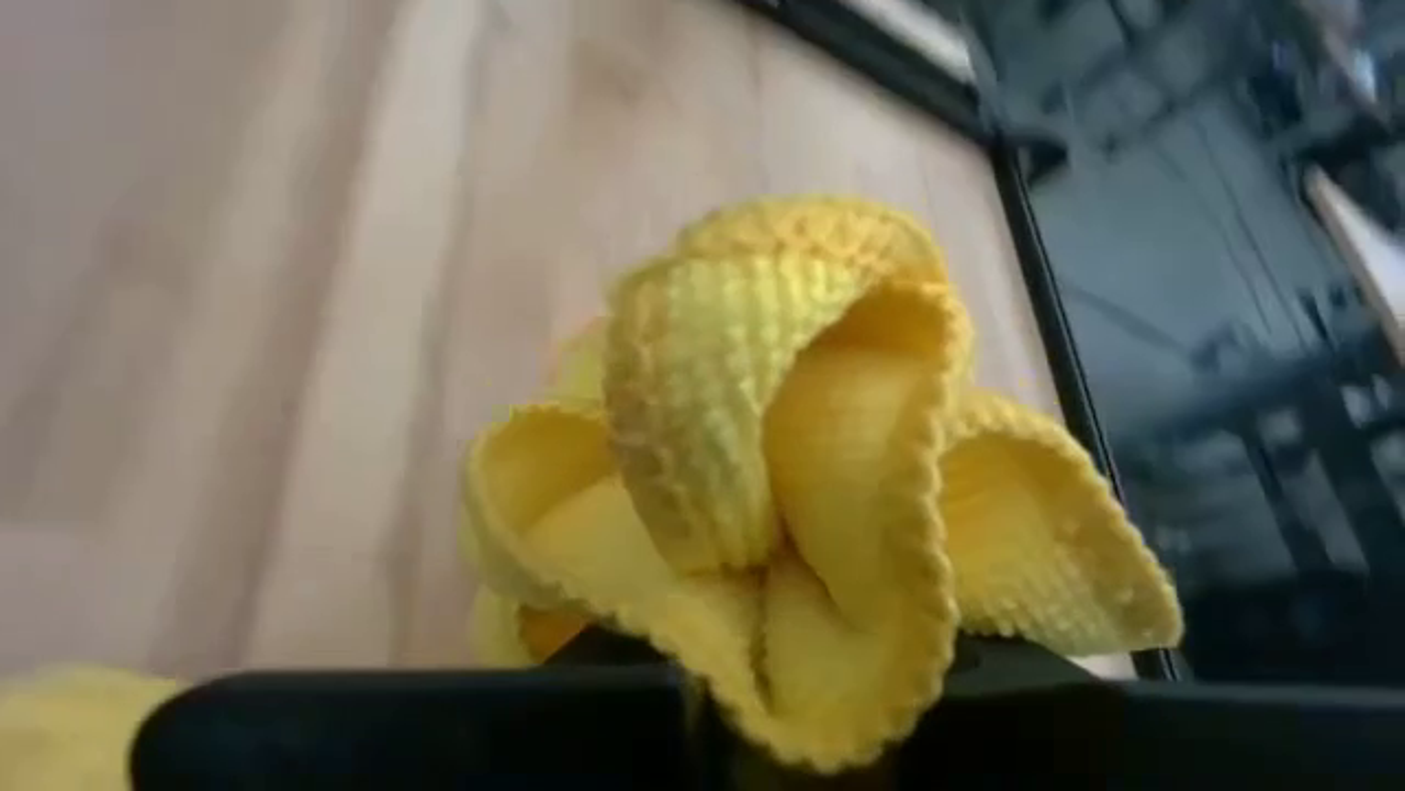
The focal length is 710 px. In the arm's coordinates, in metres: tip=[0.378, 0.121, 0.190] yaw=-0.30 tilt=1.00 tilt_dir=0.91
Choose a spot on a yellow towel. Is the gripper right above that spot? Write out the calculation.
Yellow towel: at (762, 495)
Spot straight below the gripper: (777, 518)
Error right in the image ≈ -0.019 m
Error up in the image ≈ -0.010 m (measured in the arm's xy plane; from this camera angle, the point appears above the landing spot)
Image right, in the arm's axes = (cos(yaw), sin(yaw)) = (cos(-0.30), sin(-0.30)) = (0.955, -0.296)
Image up, in the arm's axes = (-sin(yaw), cos(yaw)) = (0.296, 0.955)
Move = error right * image right + error up * image up = -0.019 * (0.955, -0.296) + (-0.010) * (0.296, 0.955) = (-0.021, -0.004) m
Target = tip + move = (0.378, 0.121) + (-0.021, -0.004) = (0.357, 0.117) m
Distance to move = sqrt((-0.021)^2 + (-0.004)^2) = 0.021 m
Lined up (within 0.02 m)? 0.021 >= 0.02, so no
